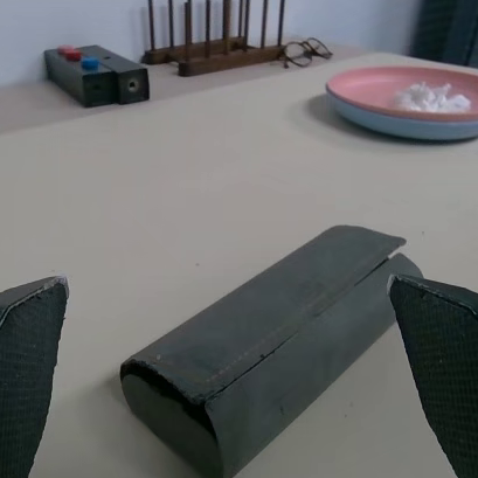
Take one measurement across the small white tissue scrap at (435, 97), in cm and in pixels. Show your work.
Actual size ≈ 7.3 cm
Edge pixels: (396, 95), (469, 100)
Size in pixels = √((469 − 396)² + (100 − 95)²) = 73 px
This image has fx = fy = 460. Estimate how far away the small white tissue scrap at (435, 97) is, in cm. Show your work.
Depth = focal length × actual size / size in pixels = 460 × 7.3 / 73 = 46.0 cm
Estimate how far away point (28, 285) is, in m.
0.091
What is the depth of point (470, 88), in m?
0.537
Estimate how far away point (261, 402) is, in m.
0.171
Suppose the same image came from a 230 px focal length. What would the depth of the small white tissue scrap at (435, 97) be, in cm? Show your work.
Depth = focal length × actual size / size in pixels = 230 × 7.3 / 73 = 23.0 cm
